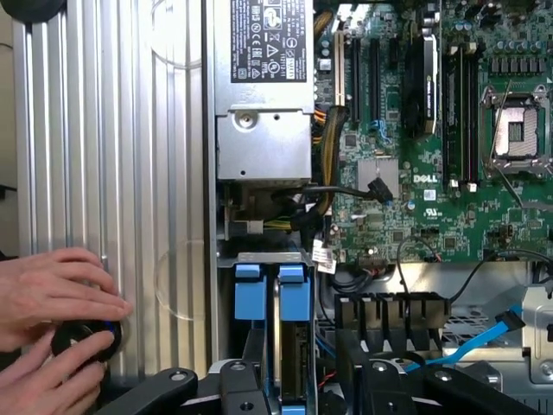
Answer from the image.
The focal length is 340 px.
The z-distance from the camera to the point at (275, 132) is 22.8 centimeters.
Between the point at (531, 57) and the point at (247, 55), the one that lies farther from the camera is the point at (531, 57).
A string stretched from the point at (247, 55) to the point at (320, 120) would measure 13.0 centimeters.
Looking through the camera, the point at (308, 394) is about 24.7 centimeters away.
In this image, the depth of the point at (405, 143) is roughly 37.6 centimeters.
